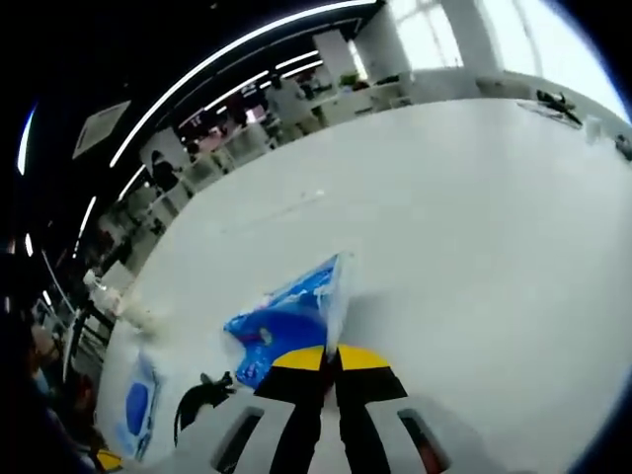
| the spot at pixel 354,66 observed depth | 3728 mm. |
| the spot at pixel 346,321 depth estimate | 181 mm. |
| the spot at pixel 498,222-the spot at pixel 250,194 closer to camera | The spot at pixel 498,222. |
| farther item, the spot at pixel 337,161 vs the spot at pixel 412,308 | The spot at pixel 337,161. |
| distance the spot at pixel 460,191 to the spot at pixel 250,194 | 491 mm. |
